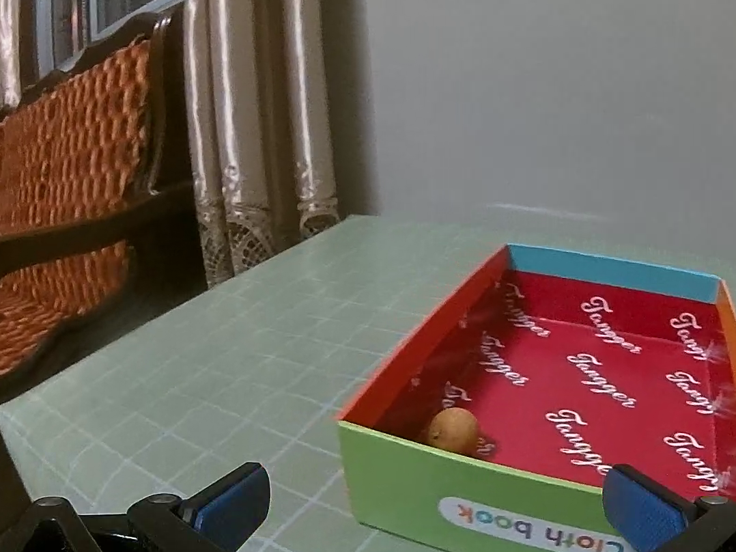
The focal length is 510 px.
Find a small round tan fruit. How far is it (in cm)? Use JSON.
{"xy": [455, 429], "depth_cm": 23.7}
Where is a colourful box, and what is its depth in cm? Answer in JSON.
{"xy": [584, 364], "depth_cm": 32.9}
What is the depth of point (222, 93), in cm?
58.5
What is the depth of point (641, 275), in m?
0.34
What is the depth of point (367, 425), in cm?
21.2
